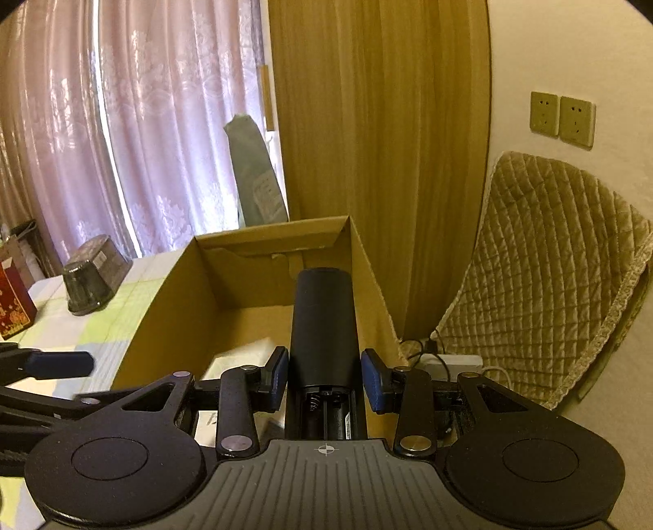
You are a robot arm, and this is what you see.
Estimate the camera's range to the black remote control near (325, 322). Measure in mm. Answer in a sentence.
It's about 146 mm away.
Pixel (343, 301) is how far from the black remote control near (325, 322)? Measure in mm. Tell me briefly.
Roughly 20 mm.
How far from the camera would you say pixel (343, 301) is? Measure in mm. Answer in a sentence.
It's 161 mm away.
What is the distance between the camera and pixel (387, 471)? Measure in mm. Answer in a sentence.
I'd say 49 mm.
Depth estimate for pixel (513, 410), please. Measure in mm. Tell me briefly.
Roughly 67 mm.
